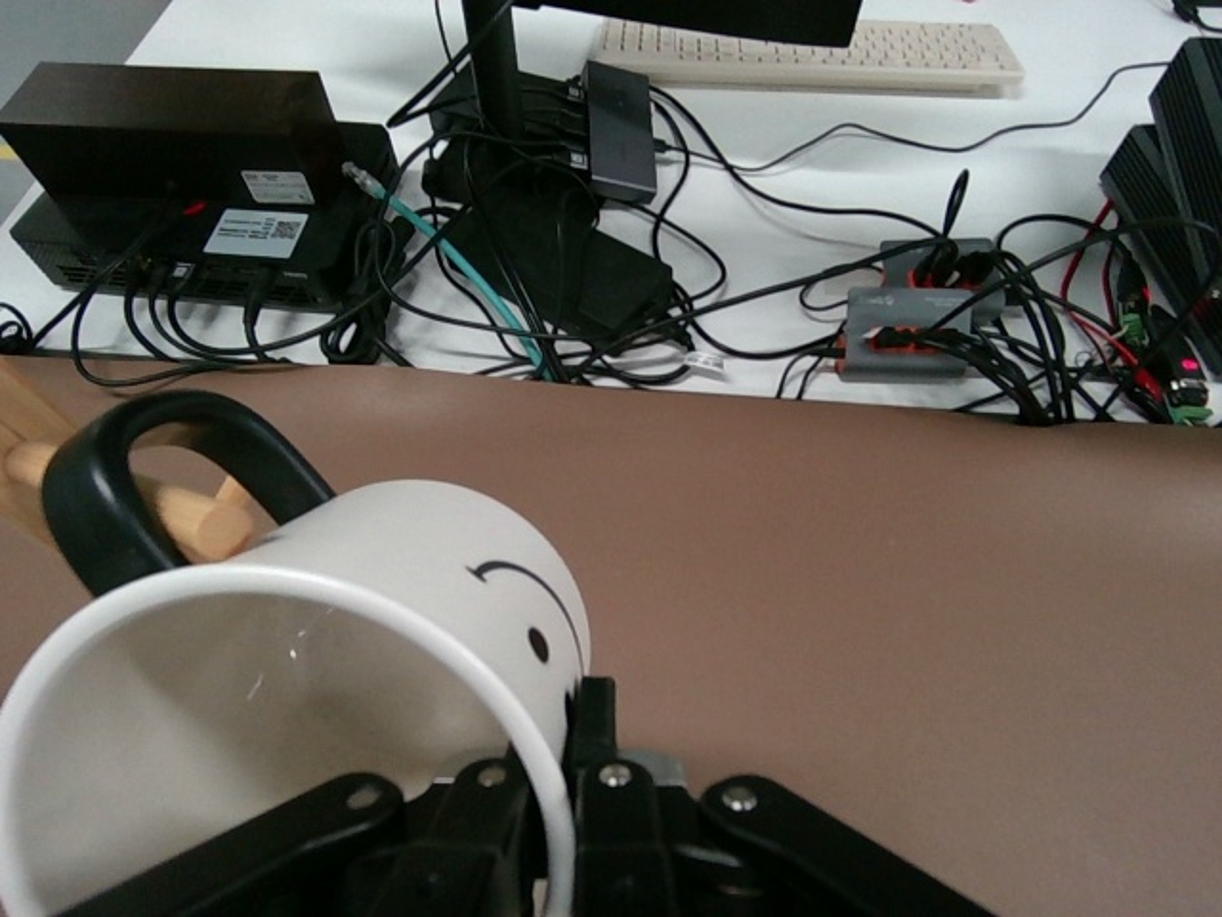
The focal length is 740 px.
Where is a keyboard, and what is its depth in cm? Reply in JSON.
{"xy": [940, 58], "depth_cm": 76.0}
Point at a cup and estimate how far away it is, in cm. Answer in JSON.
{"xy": [401, 631], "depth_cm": 11.3}
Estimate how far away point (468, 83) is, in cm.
67.8
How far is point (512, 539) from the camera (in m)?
0.158
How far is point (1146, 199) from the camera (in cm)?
63.4
